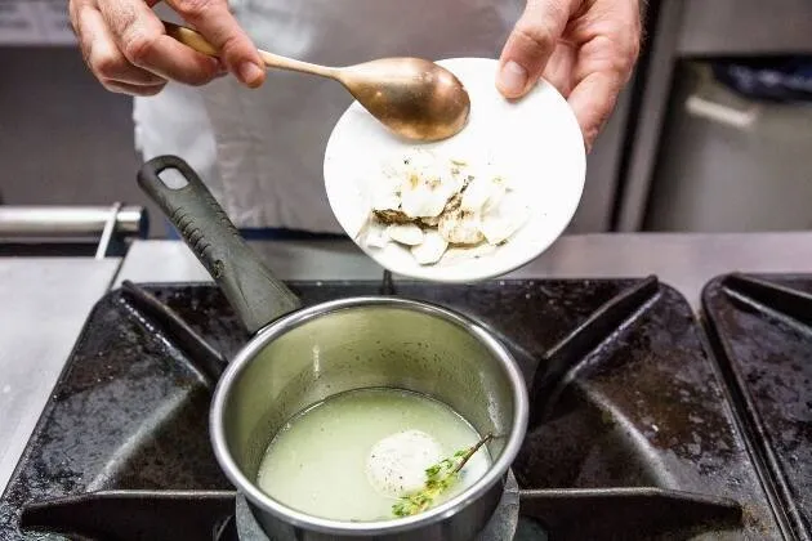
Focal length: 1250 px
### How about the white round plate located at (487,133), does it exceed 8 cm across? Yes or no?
yes

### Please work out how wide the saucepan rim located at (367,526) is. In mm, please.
Around 150 mm across.

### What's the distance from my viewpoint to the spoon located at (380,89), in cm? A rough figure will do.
Roughly 73 cm from the viewpoint.

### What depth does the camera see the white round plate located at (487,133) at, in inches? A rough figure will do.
Approximately 29 in.

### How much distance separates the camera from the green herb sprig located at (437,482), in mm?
Around 636 mm.

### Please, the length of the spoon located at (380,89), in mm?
It's 185 mm long.

